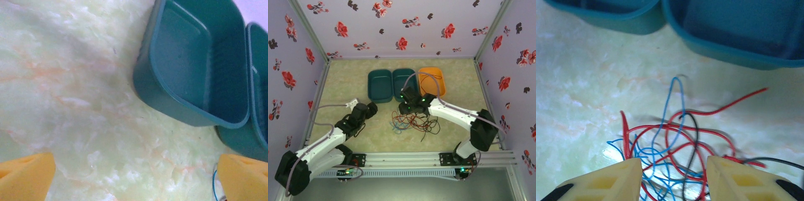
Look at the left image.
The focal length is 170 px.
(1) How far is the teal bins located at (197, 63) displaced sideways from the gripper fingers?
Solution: 10.6 centimetres to the right.
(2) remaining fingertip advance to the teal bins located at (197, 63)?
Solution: 22.0 centimetres.
